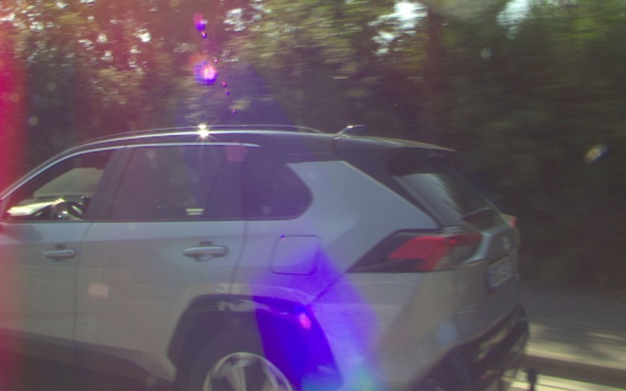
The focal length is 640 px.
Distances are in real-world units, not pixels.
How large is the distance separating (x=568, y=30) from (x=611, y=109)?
1.66 m

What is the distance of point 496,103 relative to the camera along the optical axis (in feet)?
24.6

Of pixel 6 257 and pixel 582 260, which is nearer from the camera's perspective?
pixel 6 257

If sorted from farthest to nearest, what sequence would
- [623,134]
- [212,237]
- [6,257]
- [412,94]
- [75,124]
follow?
[75,124], [412,94], [623,134], [6,257], [212,237]

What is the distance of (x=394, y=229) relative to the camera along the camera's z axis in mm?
2737

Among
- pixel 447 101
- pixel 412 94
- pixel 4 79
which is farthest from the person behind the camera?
pixel 4 79

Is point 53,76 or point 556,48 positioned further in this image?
point 53,76

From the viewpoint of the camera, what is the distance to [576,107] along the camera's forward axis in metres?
7.05

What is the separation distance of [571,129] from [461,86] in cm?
124

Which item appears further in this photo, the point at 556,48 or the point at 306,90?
the point at 306,90

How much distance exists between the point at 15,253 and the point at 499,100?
19.4ft

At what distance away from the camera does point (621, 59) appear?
23.0ft

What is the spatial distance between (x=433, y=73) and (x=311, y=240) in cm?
563

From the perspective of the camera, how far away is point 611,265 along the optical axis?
724 cm

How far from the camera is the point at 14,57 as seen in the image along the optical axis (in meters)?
10.9

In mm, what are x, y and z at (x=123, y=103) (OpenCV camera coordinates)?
(-3182, -1465, 10377)

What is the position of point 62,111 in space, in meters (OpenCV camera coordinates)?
(-4.50, -1.45, 11.03)

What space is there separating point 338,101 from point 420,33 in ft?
4.30

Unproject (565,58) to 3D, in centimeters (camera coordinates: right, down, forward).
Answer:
(277, -147, 733)

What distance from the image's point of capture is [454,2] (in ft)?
26.7

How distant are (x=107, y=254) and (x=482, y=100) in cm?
541

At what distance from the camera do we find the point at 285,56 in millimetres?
9467

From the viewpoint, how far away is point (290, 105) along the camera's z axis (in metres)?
8.67
